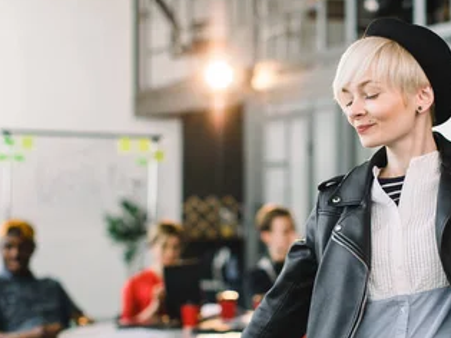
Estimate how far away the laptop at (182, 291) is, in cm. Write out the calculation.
Opposite edges: (177, 264), (179, 320)
Real size: about 27.3 cm
Apparent size = sqrt((179 - 177)^2 + (320 - 264)^2) = 56 px
Focal length: about 970 px
Distance from the camera = focal length * real size / apparent size = 970 * 27.3 / 56 = 472.9 cm
